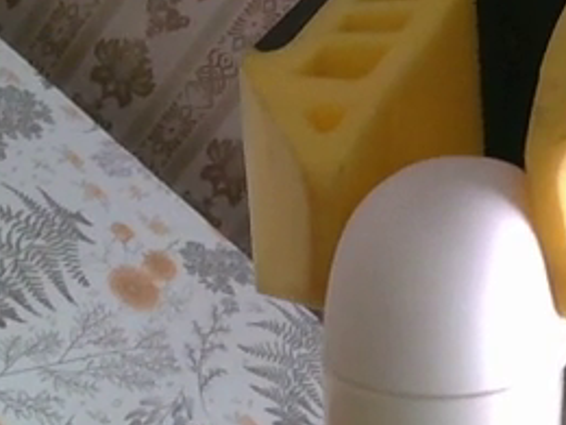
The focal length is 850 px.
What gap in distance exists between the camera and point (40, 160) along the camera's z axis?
0.698 m

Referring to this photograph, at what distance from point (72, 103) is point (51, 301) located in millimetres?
239

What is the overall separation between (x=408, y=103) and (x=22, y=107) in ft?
2.204

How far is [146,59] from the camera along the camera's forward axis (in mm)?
817

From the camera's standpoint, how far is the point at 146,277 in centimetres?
67.6

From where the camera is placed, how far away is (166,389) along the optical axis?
0.607 m

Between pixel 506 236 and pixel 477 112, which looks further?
pixel 477 112

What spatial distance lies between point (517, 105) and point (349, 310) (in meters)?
0.090

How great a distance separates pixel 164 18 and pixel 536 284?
757 millimetres

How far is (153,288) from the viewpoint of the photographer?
0.671 meters

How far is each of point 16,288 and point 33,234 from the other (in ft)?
0.188

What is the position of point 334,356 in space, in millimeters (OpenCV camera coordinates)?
(5, 13, 76)

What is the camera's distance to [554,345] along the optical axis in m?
0.075

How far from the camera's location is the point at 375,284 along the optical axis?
72 mm

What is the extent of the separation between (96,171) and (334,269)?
0.673 m

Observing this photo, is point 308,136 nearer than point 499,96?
Yes

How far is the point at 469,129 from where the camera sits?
13.5cm

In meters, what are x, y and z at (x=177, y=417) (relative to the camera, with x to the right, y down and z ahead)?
(-0.068, 0.136, 0.593)

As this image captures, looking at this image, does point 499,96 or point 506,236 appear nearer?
point 506,236

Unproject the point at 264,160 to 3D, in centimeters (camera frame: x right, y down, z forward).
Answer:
(-0.2, -0.6, 9.7)

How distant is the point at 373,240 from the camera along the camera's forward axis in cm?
7.3
